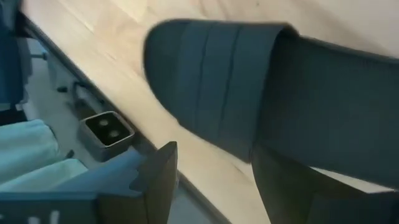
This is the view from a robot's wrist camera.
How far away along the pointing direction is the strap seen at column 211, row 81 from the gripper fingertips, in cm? about 4.1cm
